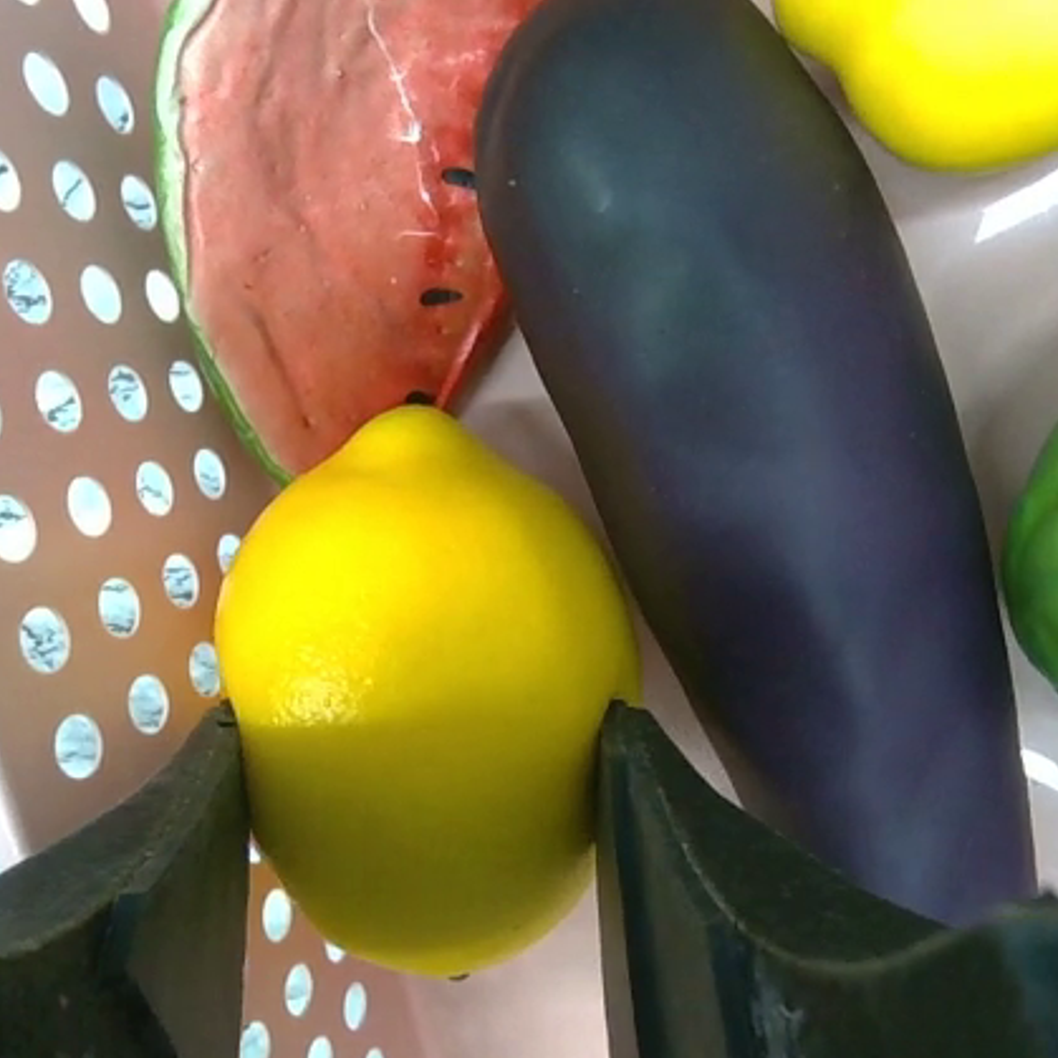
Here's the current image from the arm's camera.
Operator: If a vertical crop line were drawn between the dark eggplant and the yellow lemon-like fruit @ (422,632), which side, left or right, should you keep to retain the yellow lemon-like fruit @ (422,632)?
Robot: Left
Operator: After a horizontal flip of the image, would the yellow lemon-like fruit @ (422,632) sit on the right side of the dark eggplant?
Robot: Yes
